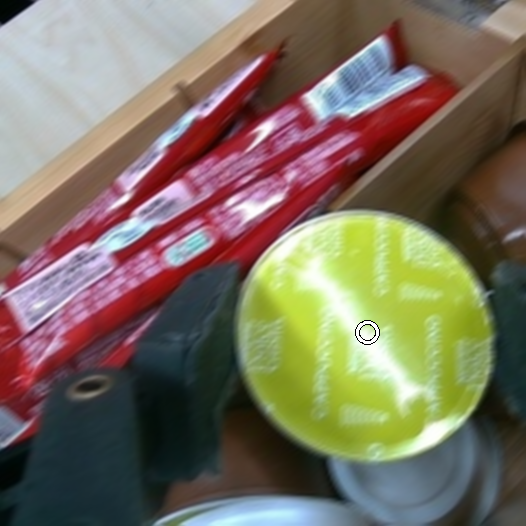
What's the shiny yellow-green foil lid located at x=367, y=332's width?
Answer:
1.8 inches
